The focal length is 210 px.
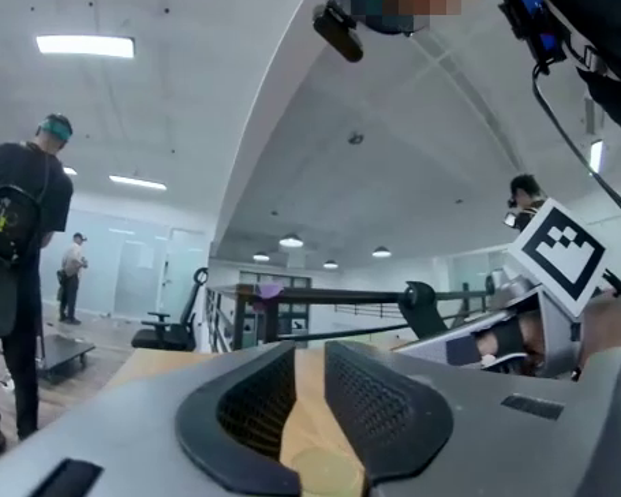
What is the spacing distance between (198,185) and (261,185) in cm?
206.6

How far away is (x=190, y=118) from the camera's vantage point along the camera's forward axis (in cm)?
281.3

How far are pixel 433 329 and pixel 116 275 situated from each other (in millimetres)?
5606

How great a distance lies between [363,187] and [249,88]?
264.9cm

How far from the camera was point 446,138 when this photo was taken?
2.579 m

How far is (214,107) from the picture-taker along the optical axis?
2677 millimetres

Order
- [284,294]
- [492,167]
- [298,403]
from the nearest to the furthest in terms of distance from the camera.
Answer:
[298,403]
[284,294]
[492,167]

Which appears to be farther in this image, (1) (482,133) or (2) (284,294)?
(1) (482,133)

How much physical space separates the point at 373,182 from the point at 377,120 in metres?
1.346

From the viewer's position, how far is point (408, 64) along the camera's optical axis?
5.561 feet

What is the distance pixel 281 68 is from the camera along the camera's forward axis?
0.969 m

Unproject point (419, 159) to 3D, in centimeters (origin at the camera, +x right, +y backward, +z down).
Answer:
(182.9, -305.3, -148.3)

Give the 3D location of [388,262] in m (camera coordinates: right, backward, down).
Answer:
(2.531, -6.492, 0.474)

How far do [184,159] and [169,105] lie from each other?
4.641ft

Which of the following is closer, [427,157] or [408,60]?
[408,60]

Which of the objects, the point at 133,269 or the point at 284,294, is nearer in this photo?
the point at 284,294

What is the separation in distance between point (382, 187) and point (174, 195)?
513.1 centimetres

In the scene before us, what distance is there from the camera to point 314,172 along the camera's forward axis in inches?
140.45

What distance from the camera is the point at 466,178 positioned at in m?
3.274

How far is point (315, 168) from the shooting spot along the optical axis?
3.468 meters

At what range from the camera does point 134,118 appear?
2578 mm

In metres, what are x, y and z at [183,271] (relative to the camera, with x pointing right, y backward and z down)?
(-3.071, -4.510, 0.563)

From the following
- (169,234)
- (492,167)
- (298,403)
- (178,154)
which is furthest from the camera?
(169,234)
